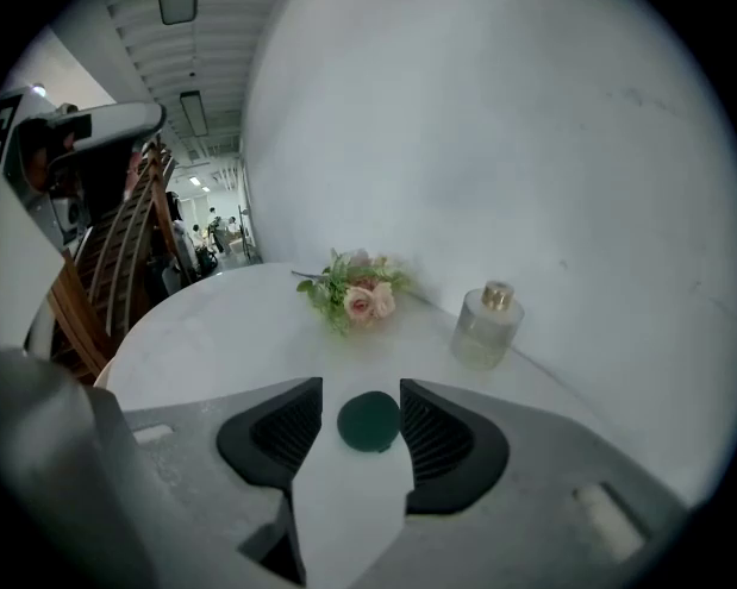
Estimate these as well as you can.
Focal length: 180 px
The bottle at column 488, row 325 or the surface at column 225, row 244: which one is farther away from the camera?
the surface at column 225, row 244
